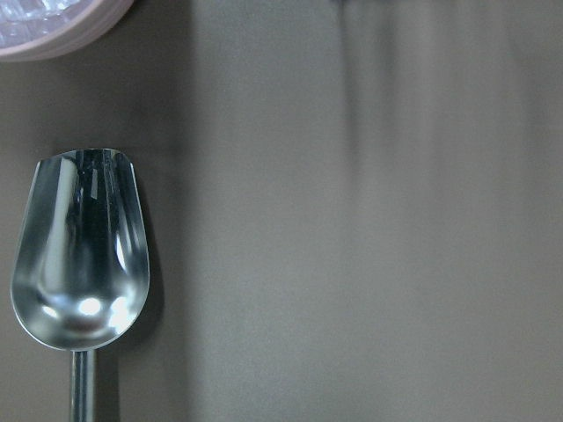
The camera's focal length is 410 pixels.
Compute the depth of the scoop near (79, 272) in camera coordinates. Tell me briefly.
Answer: The depth of the scoop near (79, 272) is 29.5 centimetres.
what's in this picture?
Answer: a shiny metal scoop lies on a plain grey surface, with part of a pale round container holding clear, ice-like pieces in the top left corner.
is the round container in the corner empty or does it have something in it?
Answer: it has something in it
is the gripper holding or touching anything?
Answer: no gripper fingers are clearly visible, and nothing can be seen being held.
